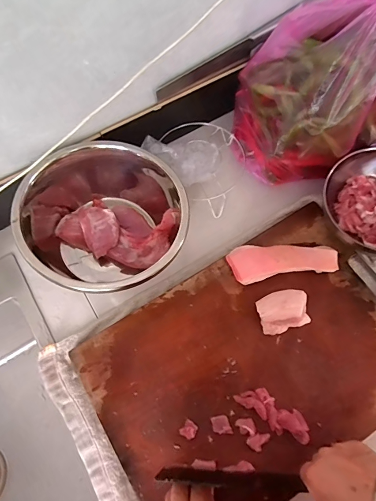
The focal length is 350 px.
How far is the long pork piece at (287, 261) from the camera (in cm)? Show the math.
Edges: (230, 267), (337, 251)
Physical span ≈ 15.8 cm
Span in pixels = √((337 - 230)² + (267 - 251)²) = 108 px
Depth = focal length × physical span / span in pixels = 350 × 15.8 / 108 = 51.2 cm
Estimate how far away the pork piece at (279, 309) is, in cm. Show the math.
Edges: (257, 312), (307, 297)
Physical span ≈ 7.3 cm
Span in pixels = √((307 - 257)² + (312 - 297)²) = 52 px
Depth = focal length × physical span / span in pixels = 350 × 7.3 / 52 = 49.1 cm
